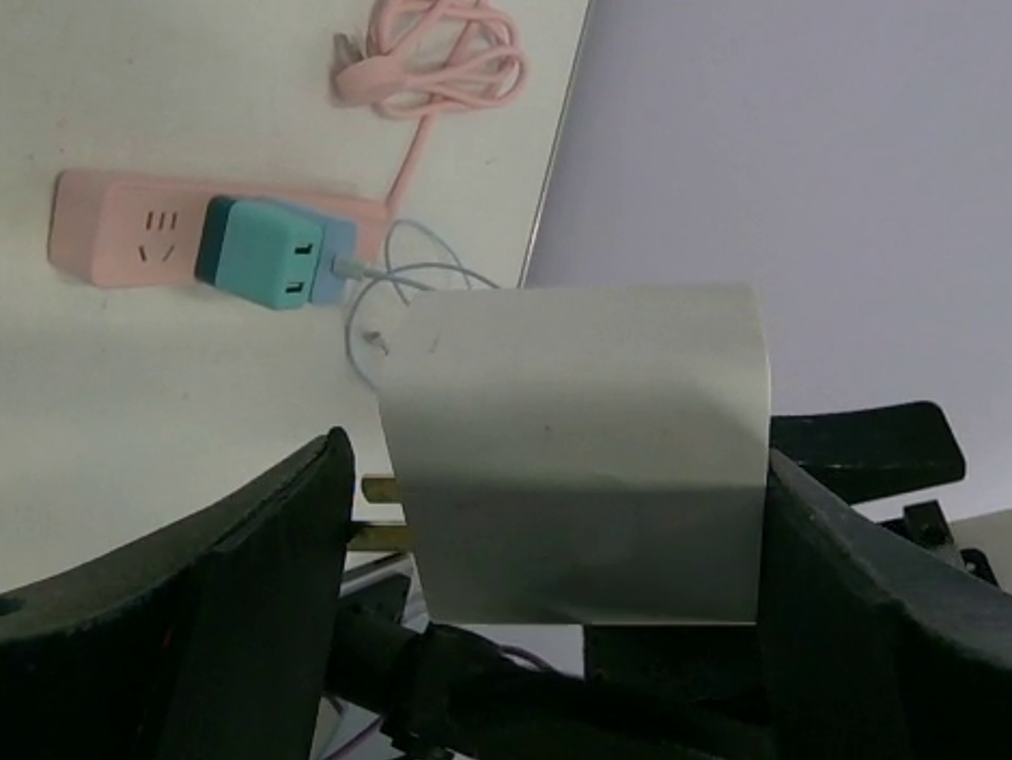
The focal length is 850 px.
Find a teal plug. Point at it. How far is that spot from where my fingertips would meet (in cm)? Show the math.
Where the fingertips would meet: pixel (555, 461), depth ≈ 14.9 cm
Teal plug: pixel (259, 248), depth ≈ 36.4 cm
Forward = object depth - fingertip depth = 36.4 - 14.9 = 21.5 cm
Right of the fingertips ≈ -13.7 cm
Down from the fingertips ≈ -6.6 cm
Total distance = √(forward² + right² + down²) = √(21.5² + (-13.7)² + (-6.6)²) = 26.3 cm
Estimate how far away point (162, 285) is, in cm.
36.4
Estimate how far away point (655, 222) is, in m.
0.85
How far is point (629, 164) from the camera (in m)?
0.86
